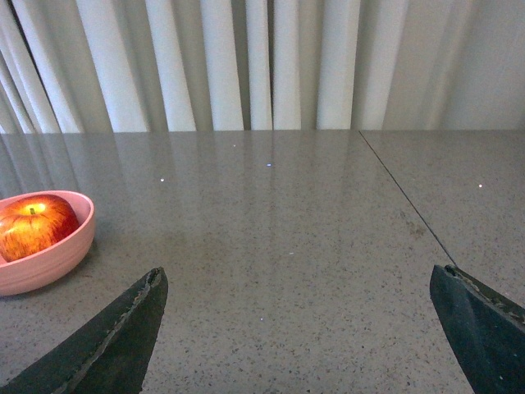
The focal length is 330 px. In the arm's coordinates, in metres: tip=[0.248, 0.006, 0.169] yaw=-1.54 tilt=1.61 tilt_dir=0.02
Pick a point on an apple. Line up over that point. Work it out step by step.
Apple: at (35, 222)
Where the gripper would land: below the picture
Gap right in the picture ~ -0.232 m
Gap up in the picture ~ 0.192 m
Picture right, in the arm's axes = (cos(yaw), sin(yaw)) = (cos(-1.54), sin(-1.54)) = (0.031, -1.000)
Picture up, in the arm's axes = (-sin(yaw), cos(yaw)) = (1.000, 0.031)
Move = gap right * picture right + gap up * picture up = -0.232 * (0.031, -1.000) + 0.192 * (1.000, 0.031) = (0.185, 0.238) m
New position = tip + move = (0.248, 0.006) + (0.185, 0.238) = (0.433, 0.244) m
Distance to move = sqrt(0.185**2 + 0.238**2) = 0.301 m
Lined up already (within 0.02 m)? 0.301 >= 0.02, so no
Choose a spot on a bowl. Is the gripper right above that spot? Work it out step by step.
Bowl: at (26, 274)
Where the gripper would land: below the picture
Gap right in the picture ~ -0.221 m
Gap up in the picture ~ 0.145 m
Picture right, in the arm's axes = (cos(yaw), sin(yaw)) = (cos(-1.54), sin(-1.54)) = (0.031, -1.000)
Picture up, in the arm's axes = (-sin(yaw), cos(yaw)) = (1.000, 0.031)
Move = gap right * picture right + gap up * picture up = -0.221 * (0.031, -1.000) + 0.145 * (1.000, 0.031) = (0.138, 0.225) m
New position = tip + move = (0.248, 0.006) + (0.138, 0.225) = (0.386, 0.231) m
Distance to move = sqrt(0.138**2 + 0.225**2) = 0.264 m
Lined up (within 0.02 m)? 0.264 >= 0.02, so no
